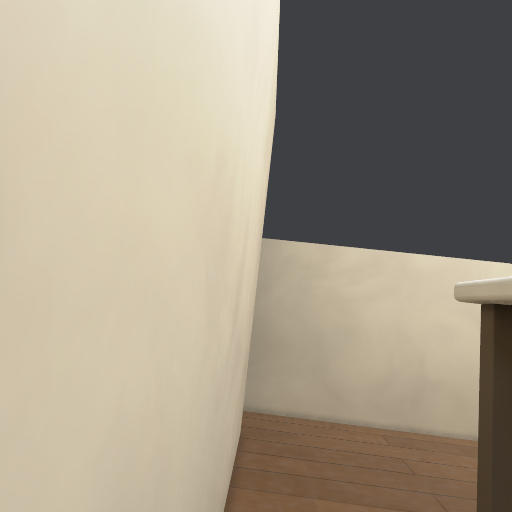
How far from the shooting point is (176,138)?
0.674 feet

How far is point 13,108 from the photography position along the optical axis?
8.1cm

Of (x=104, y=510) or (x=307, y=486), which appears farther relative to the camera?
(x=307, y=486)

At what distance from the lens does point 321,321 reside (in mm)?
1980

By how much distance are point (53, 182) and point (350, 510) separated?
4.343 feet

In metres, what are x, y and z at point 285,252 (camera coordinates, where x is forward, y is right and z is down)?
(2.044, 0.177, -0.021)

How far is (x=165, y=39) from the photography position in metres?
0.172

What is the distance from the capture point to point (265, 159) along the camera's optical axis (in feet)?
4.139

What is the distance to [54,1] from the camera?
0.091 meters

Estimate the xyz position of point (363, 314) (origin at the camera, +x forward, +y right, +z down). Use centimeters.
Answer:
(197.8, 62.4, 34.0)

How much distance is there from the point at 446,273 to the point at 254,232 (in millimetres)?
1466

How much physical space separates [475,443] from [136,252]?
7.529 ft

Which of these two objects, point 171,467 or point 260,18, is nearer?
point 171,467

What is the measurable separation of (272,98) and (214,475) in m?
1.220

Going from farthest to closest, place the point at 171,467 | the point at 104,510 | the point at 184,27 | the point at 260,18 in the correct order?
the point at 260,18 → the point at 171,467 → the point at 184,27 → the point at 104,510

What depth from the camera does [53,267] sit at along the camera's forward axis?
102mm

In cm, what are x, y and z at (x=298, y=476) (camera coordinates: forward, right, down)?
(125.1, 15.6, 81.0)

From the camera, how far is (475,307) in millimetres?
1961

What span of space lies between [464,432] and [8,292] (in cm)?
235.9

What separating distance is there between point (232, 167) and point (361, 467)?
1.426 meters

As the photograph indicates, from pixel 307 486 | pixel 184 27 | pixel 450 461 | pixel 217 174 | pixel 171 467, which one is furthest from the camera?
pixel 450 461

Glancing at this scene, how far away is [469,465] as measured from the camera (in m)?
1.523

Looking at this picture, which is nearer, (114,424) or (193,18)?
(114,424)
